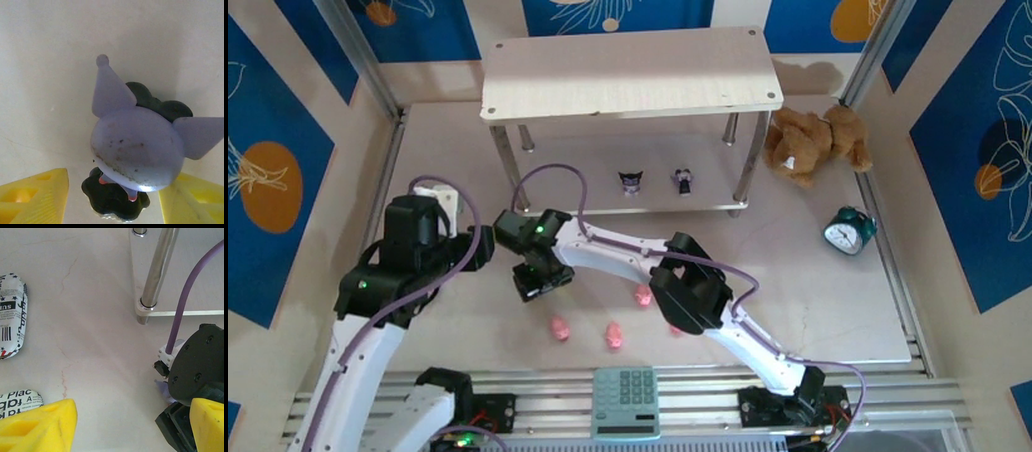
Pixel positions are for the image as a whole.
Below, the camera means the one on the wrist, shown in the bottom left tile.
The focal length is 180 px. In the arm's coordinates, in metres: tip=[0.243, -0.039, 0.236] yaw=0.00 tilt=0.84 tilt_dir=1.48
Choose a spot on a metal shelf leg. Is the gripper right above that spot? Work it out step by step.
Metal shelf leg: at (158, 270)
Where the gripper would land: (120, 412)
Offset right in the image: about 0.042 m
Offset up in the image: about 0.164 m
Image right, in the arm's axes = (cos(yaw), sin(yaw)) = (cos(0.00), sin(0.00)) = (1.000, 0.000)
Image up, in the arm's axes = (-sin(yaw), cos(yaw)) = (0.000, 1.000)
Move = offset right * image right + offset up * image up = 0.042 * (1.000, 0.000) + 0.164 * (0.000, 1.000) = (0.042, 0.164) m
New position = tip + move = (0.243, -0.039) + (0.042, 0.164) = (0.285, 0.125) m
Length of the move = sqrt(0.042^2 + 0.164^2) = 0.169 m
Lined up (within 0.02 m)? 0.169 >= 0.02, so no
